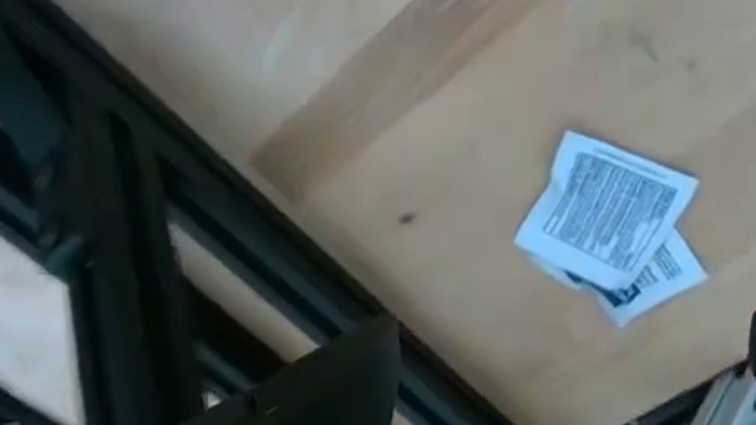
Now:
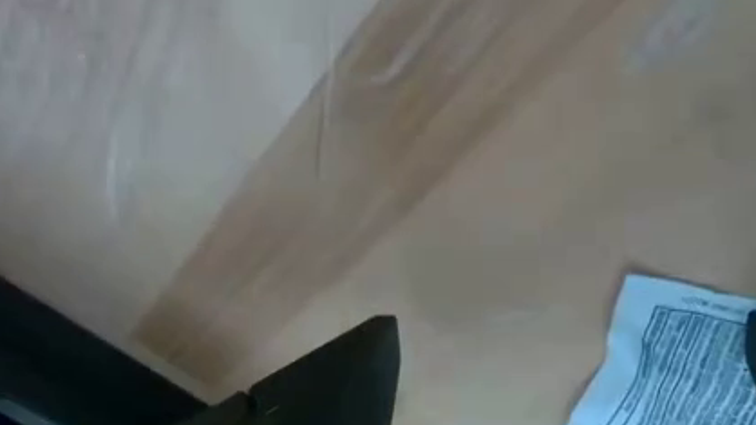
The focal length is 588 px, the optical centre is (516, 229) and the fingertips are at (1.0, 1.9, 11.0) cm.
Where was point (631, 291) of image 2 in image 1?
[567, 141]
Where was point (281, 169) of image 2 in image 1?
[374, 53]
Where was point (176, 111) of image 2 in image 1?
[323, 12]
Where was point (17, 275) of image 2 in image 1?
[184, 114]
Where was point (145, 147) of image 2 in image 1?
[299, 33]
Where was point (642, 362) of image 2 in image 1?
[569, 187]
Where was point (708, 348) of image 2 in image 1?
[606, 182]
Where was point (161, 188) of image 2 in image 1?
[299, 59]
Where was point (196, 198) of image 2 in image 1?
[319, 67]
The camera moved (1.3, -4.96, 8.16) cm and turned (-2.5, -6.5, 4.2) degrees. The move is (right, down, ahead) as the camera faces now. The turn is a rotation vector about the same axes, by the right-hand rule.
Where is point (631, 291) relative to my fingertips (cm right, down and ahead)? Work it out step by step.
Same point in image 1: (567, 141)
Lens distortion: small
Without the rotation = (567, 141) rotated by (2.5, 6.5, -4.2) degrees = (628, 107)
Parallax in y = 107 − 291 = -184 px
Pixels from centre = 107 − 229 = -122 px
Depth = (focal length × move down − pixels from centre × move ahead) ÷ parallax = (588 × (-4.96) − (-122) × 8.16) ÷ (-184) = (-2916.48 − (-995.52)) ÷ (-184) = -1920.96 ÷ (-184) = 10.4 cm
Right of the camera = (x − centre x) × depth ÷ focal length = (631 − 516) × 10.4 ÷ 588 = 2.0 cm
Down from the camera = (y − centre y) × depth ÷ focal length = (291 − 229) × 10.4 ÷ 588 = 1.1 cm
Offset = (right, down, depth) − fingertips = (2.0, 1.1, 10.4) − (1.0, 1.9, 11.0) = (1.0, -0.8, -0.6) cm
Between the fingers? yes
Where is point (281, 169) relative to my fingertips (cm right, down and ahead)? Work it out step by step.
Same point in image 1: (374, 53)
Lens distortion: small
Without the rotation = (374, 53) rotated by (2.5, 6.5, -4.2) degrees = (428, 37)
Parallax in x = 428 − 281 = 147 px
Pixels from centre = 428 − 516 = -88 px
Depth = (focal length × move right − pixels from centre × move ahead) ÷ parallax = (588 × 1.3 − (-88) × 8.16) ÷ 147 = (764.4 − (-718.08)) ÷ 147 = 1482.48 ÷ 147 = 10.1 cm
Right of the camera = (x − centre x) × depth ÷ focal length = (281 − 516) × 10.1 ÷ 588 = -4.0 cm
Down from the camera = (y − centre y) × depth ÷ focal length = (169 − 229) × 10.1 ÷ 588 = -1.0 cm
Offset = (right, down, depth) − fingertips = (-4.0, -1.0, 10.1) − (1.0, 1.9, 11.0) = (-5.0, -2.9, -0.9) cm
Between the fingers? no
